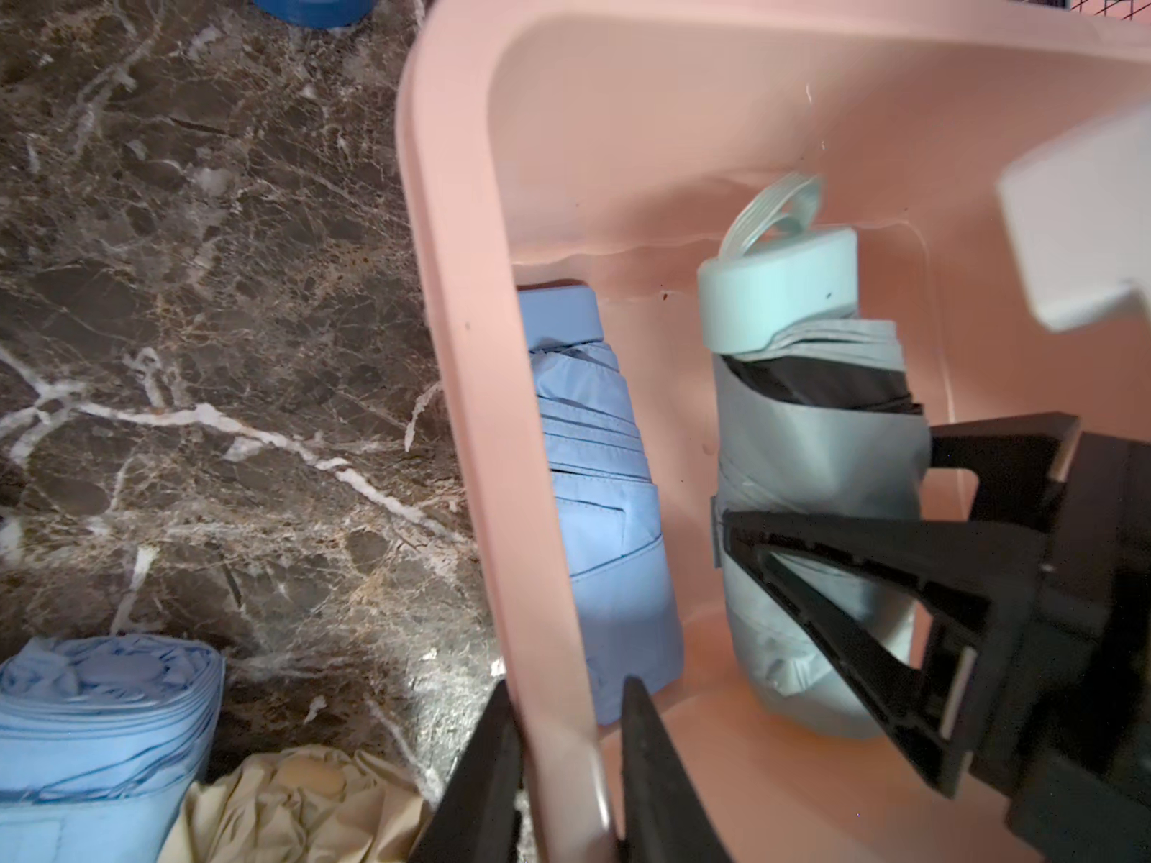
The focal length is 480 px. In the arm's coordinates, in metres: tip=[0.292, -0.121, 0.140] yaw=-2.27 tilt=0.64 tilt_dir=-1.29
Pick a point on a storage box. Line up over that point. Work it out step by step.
Storage box: pixel (453, 298)
Going straight down, the gripper lands at: (570, 703)
Gap right in the picture ≈ -0.026 m
Gap up in the picture ≈ 0.068 m
Picture right, in the arm's axes = (cos(yaw), sin(yaw)) = (cos(-2.27), sin(-2.27)) = (-0.644, -0.765)
Picture up, in the arm's axes = (-sin(yaw), cos(yaw)) = (0.765, -0.644)
Move = gap right × picture right + gap up × picture up = -0.026 × (-0.644, -0.765) + 0.068 × (0.765, -0.644) = (0.069, -0.024) m
Target = tip + move = (0.292, -0.121) + (0.069, -0.024) = (0.361, -0.145) m
Distance to move = √(0.069² + (-0.024)²) = 0.073 m
Already lined up (within 0.02 m)? 0.073 ≥ 0.02, so no
